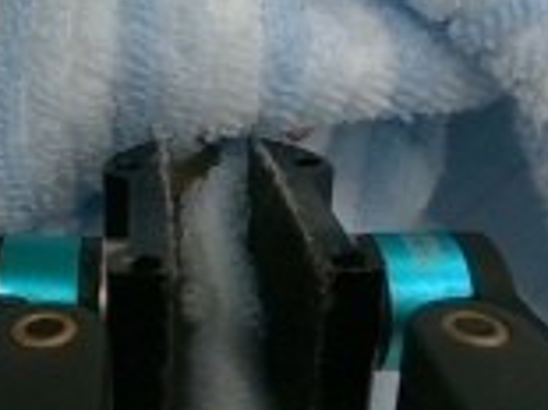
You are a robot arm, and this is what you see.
So how far away from us is point [136, 210] in this picture? Tell me briefly.
Point [136, 210] lies at roughly 85 mm from the camera.
Camera-wise, point [5, 129] or point [454, 319], which is closer? Tell me briefly.
Between point [5, 129] and point [454, 319], the lens is nearest to point [454, 319].
Checking: how far is point [295, 355] from my camera right now? Tell me briefly.
In camera coordinates, point [295, 355] has a depth of 85 mm.
Estimate how far from the lens point [146, 344] is. Tell me briefly.
Seen from the camera, point [146, 344] lies at a depth of 76 mm.
How far from the camera would you say point [443, 401] is? Tell me briefly.
The camera sees point [443, 401] at a depth of 65 mm.
What's the depth to point [150, 220]? Tell me briefly.
From the lens, point [150, 220] is about 83 mm away.
How far is point [5, 129] located from point [295, 355]? Tell me briefly.
Taking depth into account, point [5, 129] and point [295, 355] are 54 mm apart.
